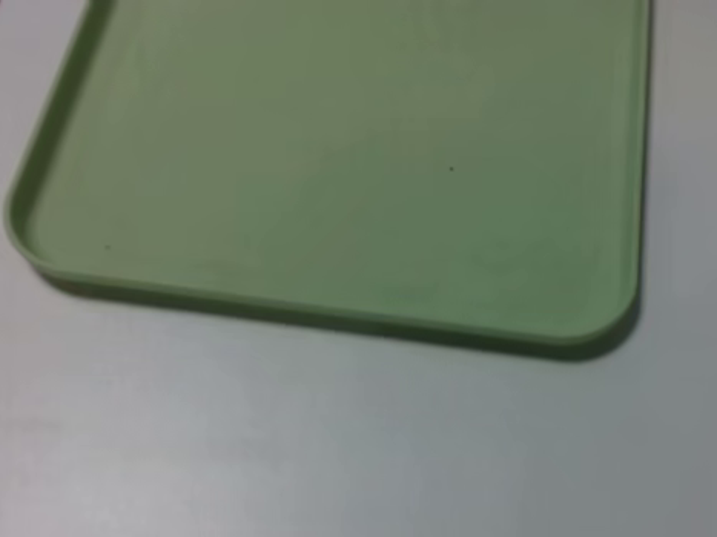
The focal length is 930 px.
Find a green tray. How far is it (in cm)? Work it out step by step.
Pixel: (409, 168)
Endpoints: (27, 157), (642, 179)
Size in pixels = sqrt((642 - 27)^2 + (179 - 157)^2) = 615 px
Real size: about 25.0 cm
Depth = focal length * real size / size in pixels = 930 * 25.0 / 615 = 37.8 cm
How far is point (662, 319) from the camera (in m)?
0.371
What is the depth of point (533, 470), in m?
0.339
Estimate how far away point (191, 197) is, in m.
0.380
